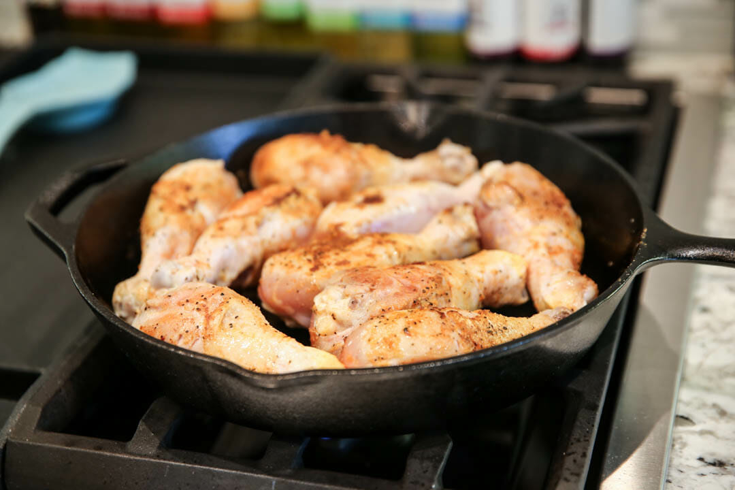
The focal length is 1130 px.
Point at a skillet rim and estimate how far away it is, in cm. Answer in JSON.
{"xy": [384, 369], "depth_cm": 56.1}
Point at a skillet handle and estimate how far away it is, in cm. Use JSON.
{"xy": [60, 200], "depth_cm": 74.2}
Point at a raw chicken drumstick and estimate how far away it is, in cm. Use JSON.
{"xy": [435, 334], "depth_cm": 60.0}
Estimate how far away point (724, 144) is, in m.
0.93
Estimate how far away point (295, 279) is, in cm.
67.7
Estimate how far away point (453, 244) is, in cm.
72.8
